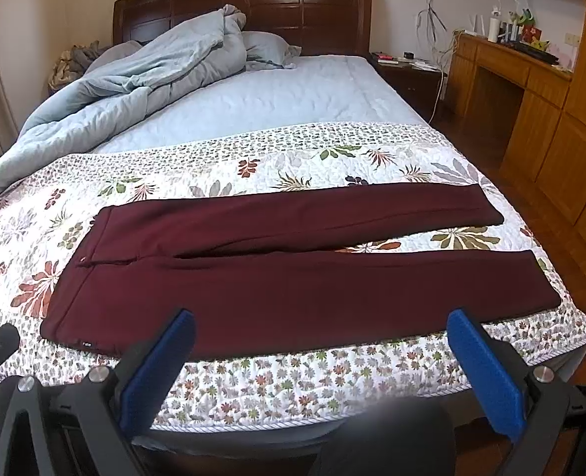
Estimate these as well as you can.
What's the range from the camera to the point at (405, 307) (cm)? 40.4 cm.
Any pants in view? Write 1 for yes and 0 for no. 1
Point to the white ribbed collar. The camera can't see the white ribbed collar from here.
